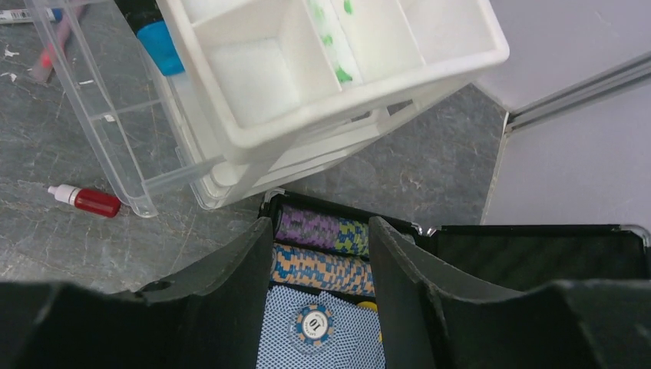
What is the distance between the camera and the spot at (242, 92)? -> Approximately 0.180 metres.
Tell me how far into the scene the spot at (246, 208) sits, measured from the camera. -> 0.383 metres, roughly.
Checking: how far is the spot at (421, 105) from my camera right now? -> Roughly 0.244 metres.
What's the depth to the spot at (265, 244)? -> Around 0.127 metres.
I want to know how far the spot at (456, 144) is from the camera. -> Roughly 0.527 metres.
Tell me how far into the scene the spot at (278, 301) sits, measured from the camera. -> About 0.349 metres from the camera.
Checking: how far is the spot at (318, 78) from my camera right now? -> 0.175 metres from the camera.
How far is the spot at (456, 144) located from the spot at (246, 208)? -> I get 0.345 metres.
